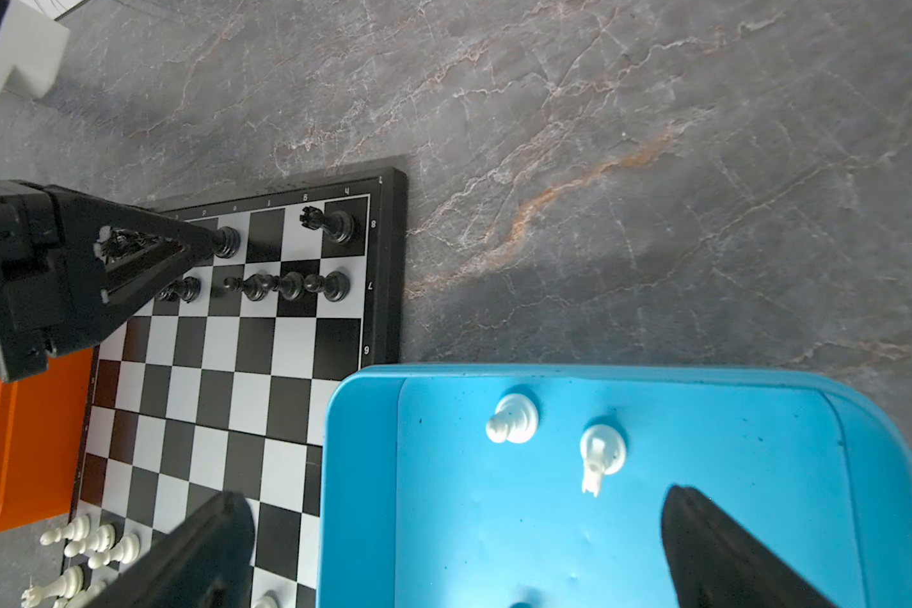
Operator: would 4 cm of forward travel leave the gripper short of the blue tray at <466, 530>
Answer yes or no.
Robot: yes
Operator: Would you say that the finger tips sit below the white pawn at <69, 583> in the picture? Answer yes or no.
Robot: No.
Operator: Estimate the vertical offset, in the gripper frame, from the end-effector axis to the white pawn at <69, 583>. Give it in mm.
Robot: The up/down move of the end effector in its own frame that lines it up with the white pawn at <69, 583> is 230 mm down.
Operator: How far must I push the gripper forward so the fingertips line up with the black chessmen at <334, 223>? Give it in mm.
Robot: The black chessmen at <334, 223>: 154 mm.
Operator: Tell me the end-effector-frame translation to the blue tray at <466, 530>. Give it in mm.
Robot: In the end effector's own frame, reaching the blue tray at <466, 530> takes a move of 7 mm to the right, 106 mm down and 66 mm forward.
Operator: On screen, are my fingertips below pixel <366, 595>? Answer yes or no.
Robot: No.
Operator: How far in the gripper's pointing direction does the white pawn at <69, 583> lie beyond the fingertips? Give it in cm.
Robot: Looks like 11.4 cm.
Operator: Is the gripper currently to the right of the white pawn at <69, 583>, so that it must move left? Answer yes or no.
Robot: yes
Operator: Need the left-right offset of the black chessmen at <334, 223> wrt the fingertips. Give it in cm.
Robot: Roughly 6.2 cm to the left for the black chessmen at <334, 223>.
